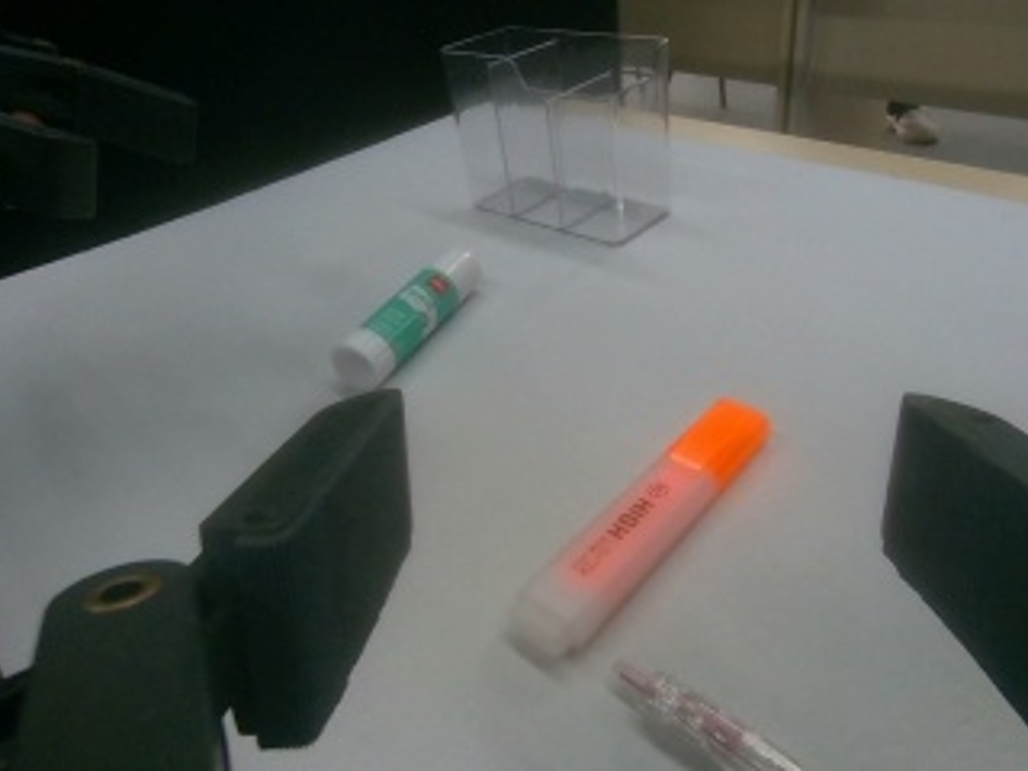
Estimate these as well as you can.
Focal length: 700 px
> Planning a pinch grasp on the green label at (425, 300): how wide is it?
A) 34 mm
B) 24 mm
B
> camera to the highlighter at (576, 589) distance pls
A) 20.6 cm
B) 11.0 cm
A
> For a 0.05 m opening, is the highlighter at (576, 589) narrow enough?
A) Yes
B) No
A
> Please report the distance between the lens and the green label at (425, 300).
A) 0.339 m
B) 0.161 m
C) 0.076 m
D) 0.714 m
A
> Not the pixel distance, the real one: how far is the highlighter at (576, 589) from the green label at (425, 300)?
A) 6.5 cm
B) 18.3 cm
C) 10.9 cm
B
